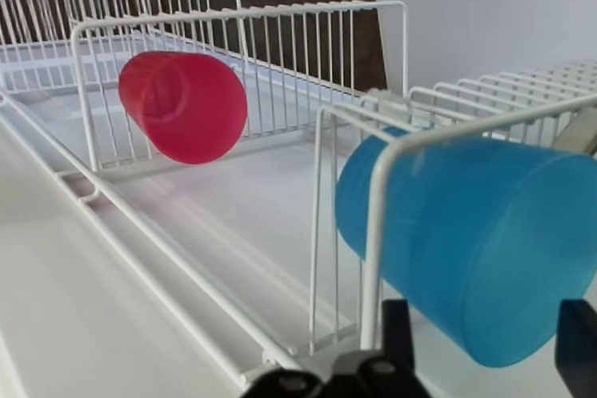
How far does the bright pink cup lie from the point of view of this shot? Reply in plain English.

The bright pink cup appears at a camera distance of 43.5 centimeters.

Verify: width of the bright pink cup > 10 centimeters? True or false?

false

